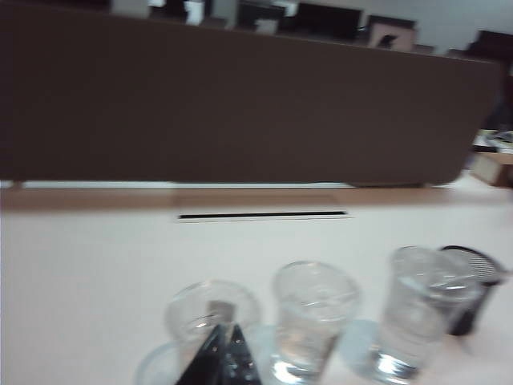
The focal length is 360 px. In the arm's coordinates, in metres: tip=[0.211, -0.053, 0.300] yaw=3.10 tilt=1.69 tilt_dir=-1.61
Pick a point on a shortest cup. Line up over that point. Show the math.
Shortest cup: at (210, 308)
Going straight down, the gripper lands: below the picture
Offset right in the picture: about -0.029 m
Offset up in the picture: about 0.228 m
Picture right, in the arm's axes = (cos(yaw), sin(yaw)) = (cos(3.10), sin(3.10)) = (-0.999, 0.042)
Picture up, in the arm's axes = (-sin(yaw), cos(yaw)) = (-0.042, -0.999)
Move = offset right * picture right + offset up * picture up = -0.029 * (-0.999, 0.042) + 0.228 * (-0.042, -0.999) = (0.019, -0.229) m
New position = tip + move = (0.211, -0.053) + (0.019, -0.229) = (0.230, -0.282) m
Length of the move = sqrt(0.019^2 + (-0.229)^2) = 0.230 m
Lined up before moving (within 0.02 m)? 0.230 >= 0.02, so no
